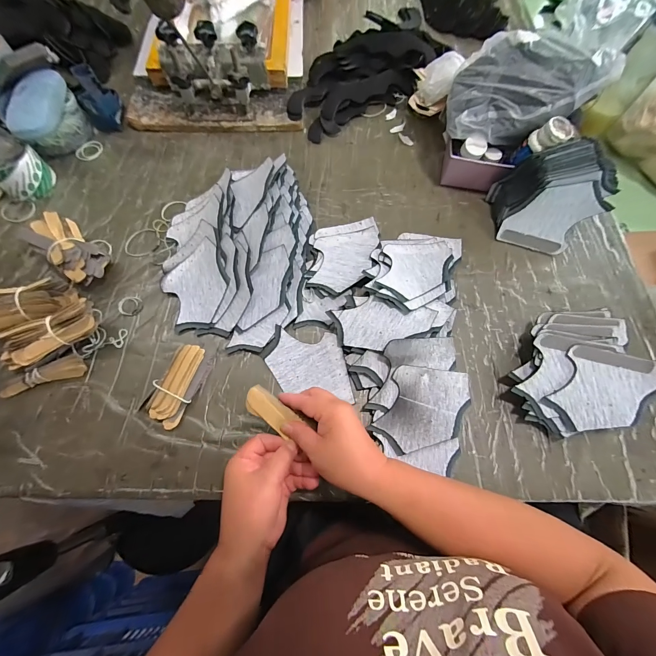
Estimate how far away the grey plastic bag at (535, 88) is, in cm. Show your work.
Opposite edges: (449, 137), (605, 50)
True span ≈ 27.1 cm
Span in the image = √((605 - 449)² + (137 - 50)²) = 179 px
Focal length ≈ 300 px
Distance = focal length × true span / span in the image = 300 × 27.1 / 179 = 45.4 cm
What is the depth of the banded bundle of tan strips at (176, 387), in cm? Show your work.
Opposite edges: (197, 345), (156, 421)
True span ≈ 11.5 cm
Span in the image = √((197 - 156)² + (421 - 345)²) = 86 px
Distance = focal length × true span / span in the image = 300 × 11.5 / 86 = 40.1 cm
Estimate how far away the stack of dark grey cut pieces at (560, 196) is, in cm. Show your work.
Opposite edges: (496, 240), (604, 150)
True span ≈ 21.8 cm
Span in the image = √((604 - 496)² + (240 - 150)²) = 141 px
Distance = focal length × true span / span in the image = 300 × 21.8 / 141 = 46.4 cm
